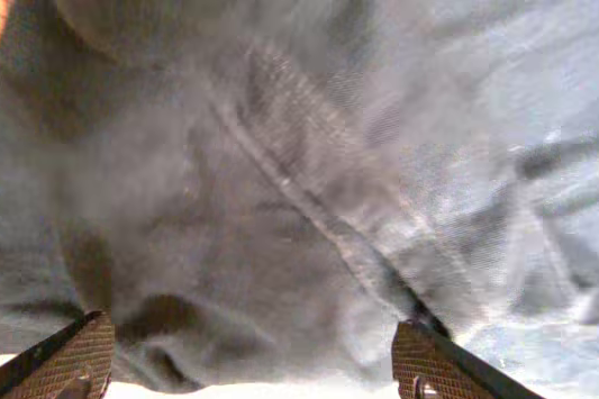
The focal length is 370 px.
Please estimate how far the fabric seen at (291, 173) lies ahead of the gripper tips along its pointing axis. roughly 4.3 cm
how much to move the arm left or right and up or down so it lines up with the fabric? right by 1.3 cm, then up by 2.7 cm
